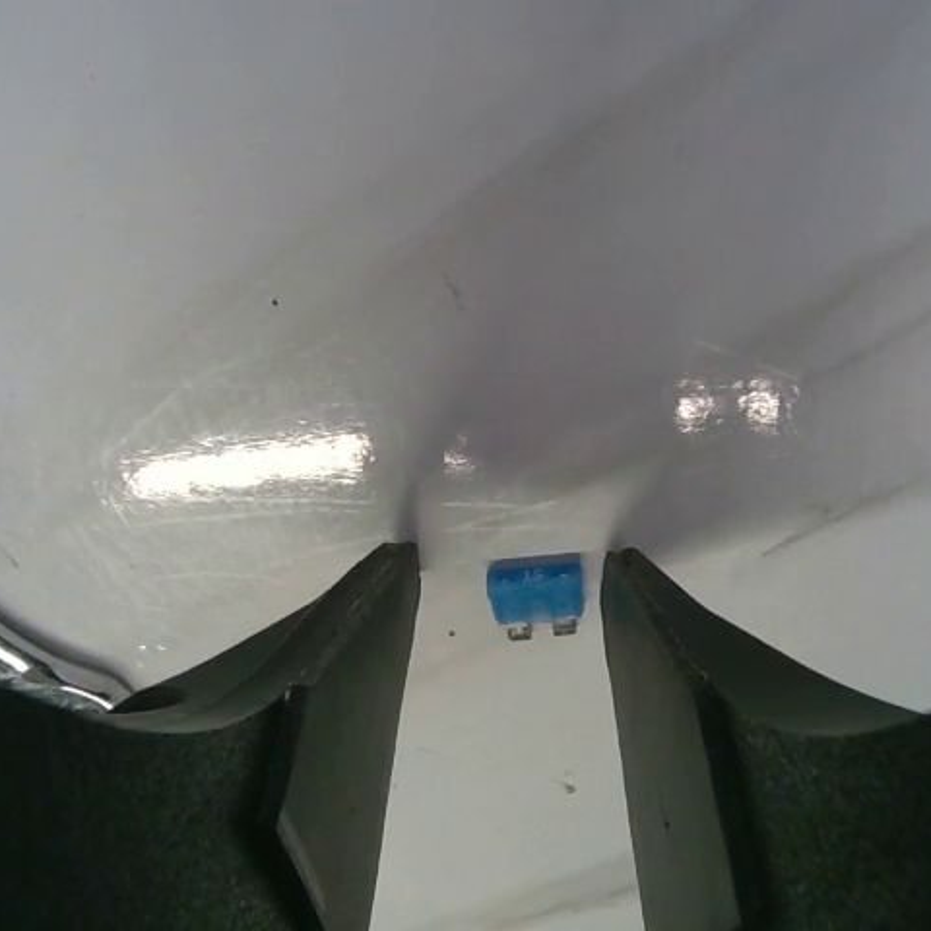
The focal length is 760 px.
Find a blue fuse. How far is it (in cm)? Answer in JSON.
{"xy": [532, 590], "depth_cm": 15.3}
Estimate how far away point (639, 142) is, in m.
0.11
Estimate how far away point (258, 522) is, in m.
0.15
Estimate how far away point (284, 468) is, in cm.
14.3
